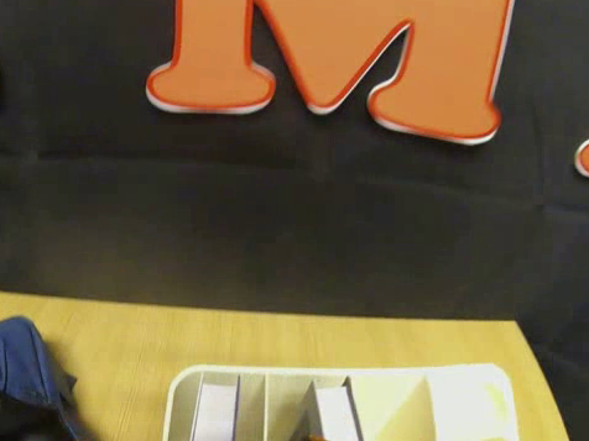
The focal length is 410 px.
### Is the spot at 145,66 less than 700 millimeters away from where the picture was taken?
Yes

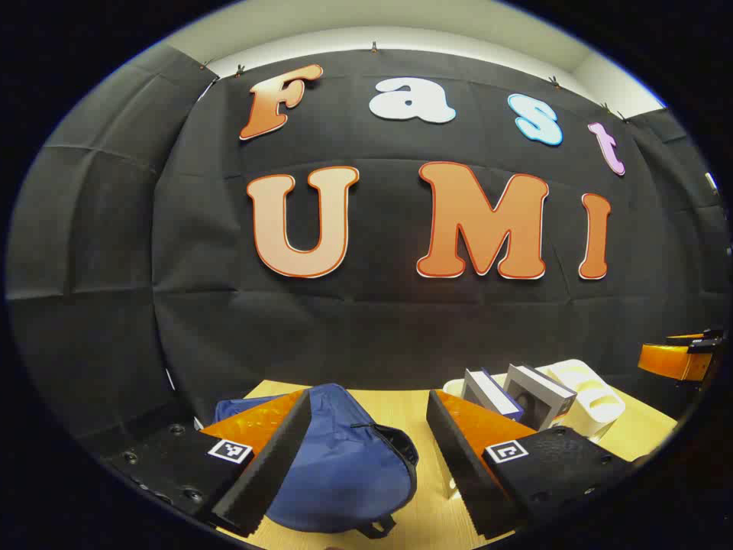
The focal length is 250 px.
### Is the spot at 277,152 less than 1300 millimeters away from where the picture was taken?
Yes

